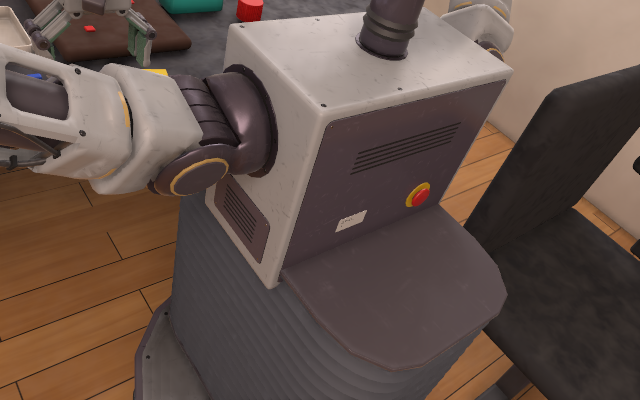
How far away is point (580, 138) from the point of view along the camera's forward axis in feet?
3.348

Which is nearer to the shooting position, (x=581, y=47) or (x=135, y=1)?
(x=135, y=1)

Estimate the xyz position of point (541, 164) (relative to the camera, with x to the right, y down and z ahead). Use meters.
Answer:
(0.417, -0.067, 0.980)

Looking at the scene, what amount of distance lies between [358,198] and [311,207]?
84 millimetres

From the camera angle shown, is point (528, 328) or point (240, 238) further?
point (528, 328)

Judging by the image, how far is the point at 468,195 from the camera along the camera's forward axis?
87.23 inches

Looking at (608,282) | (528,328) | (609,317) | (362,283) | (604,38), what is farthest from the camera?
(604,38)

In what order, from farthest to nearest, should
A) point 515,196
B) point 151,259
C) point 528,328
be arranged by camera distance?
point 151,259
point 528,328
point 515,196

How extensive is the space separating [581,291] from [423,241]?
2.192ft

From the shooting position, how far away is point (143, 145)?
46.8 cm

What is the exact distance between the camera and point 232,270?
809 mm

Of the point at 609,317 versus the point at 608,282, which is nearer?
the point at 609,317

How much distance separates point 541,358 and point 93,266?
120.4cm

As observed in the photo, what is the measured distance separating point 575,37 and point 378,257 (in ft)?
6.521

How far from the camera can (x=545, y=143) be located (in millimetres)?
935

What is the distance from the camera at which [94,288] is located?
1463 mm

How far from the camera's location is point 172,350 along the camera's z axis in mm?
1115

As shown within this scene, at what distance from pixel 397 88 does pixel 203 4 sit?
32.22 inches

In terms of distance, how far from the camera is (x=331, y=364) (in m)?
0.669

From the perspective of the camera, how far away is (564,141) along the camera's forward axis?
3.179 feet

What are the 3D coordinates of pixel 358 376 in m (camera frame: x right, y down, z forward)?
(0.049, 0.224, 0.663)

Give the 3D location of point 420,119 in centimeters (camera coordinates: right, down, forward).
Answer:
(12.2, -9.7, 63.1)

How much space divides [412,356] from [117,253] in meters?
1.178
